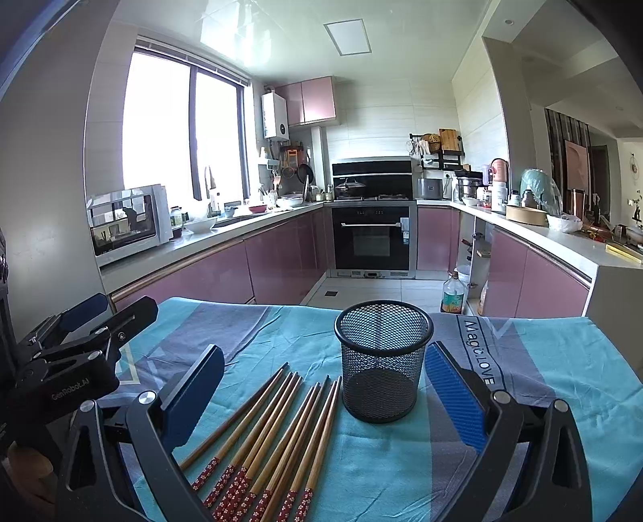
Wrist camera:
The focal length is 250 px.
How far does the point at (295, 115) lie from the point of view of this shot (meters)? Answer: Roughly 2.37 meters.
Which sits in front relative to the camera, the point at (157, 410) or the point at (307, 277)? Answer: Closer: the point at (157, 410)
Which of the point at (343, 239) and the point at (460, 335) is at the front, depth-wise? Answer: The point at (460, 335) is nearer the lens.
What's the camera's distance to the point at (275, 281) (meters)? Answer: It's roughly 1.51 meters from the lens.
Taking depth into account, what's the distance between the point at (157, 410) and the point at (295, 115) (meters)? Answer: Approximately 3.01 meters.
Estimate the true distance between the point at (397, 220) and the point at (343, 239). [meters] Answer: Straight line: 0.58 meters.
